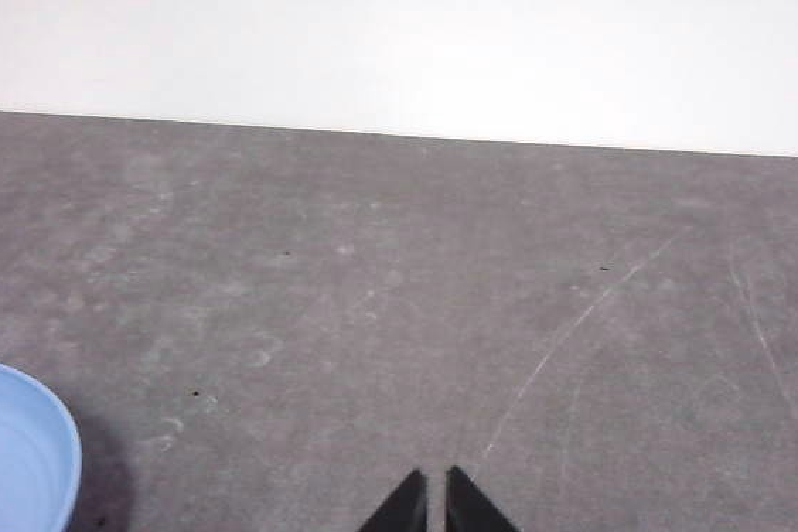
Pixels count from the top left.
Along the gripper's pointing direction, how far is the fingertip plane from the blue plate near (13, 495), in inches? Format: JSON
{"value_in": 4}

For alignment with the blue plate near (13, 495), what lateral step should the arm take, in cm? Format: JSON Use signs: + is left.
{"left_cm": 17}

